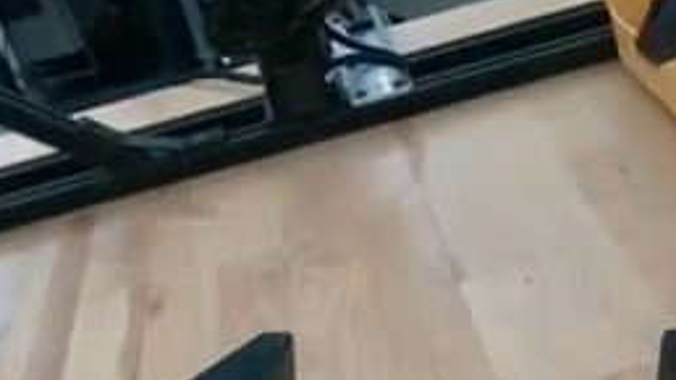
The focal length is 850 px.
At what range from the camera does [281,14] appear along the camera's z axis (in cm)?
59.4

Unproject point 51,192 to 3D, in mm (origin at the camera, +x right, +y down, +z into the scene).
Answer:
(-216, 3, 656)

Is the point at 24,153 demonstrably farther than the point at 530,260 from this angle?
Yes

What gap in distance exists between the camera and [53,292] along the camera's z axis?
57.2 cm

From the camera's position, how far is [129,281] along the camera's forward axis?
56.1 centimetres

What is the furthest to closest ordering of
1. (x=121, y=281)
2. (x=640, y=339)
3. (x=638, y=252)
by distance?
1. (x=121, y=281)
2. (x=638, y=252)
3. (x=640, y=339)

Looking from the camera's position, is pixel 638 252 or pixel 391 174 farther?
pixel 391 174

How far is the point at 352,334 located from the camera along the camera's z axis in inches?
18.17

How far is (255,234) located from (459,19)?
0.32 metres

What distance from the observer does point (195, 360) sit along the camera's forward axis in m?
0.48

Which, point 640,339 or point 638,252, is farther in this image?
point 638,252

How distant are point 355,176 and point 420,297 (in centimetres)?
14.6

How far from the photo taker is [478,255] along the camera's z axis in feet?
1.61

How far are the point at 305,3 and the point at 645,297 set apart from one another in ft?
1.01

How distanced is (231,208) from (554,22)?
29.9cm

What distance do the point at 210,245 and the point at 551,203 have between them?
0.739 ft

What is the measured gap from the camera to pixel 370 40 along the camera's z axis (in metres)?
0.72

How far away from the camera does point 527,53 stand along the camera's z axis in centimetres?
65.6

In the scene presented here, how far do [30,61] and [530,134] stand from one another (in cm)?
251.0

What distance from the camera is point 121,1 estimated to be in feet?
9.18

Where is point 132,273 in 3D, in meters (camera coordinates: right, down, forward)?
(-0.134, 0.056, 0.567)

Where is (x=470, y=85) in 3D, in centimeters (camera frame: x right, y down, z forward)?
(10.2, -8.0, 64.8)

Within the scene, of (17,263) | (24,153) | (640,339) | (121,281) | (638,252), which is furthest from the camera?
(24,153)
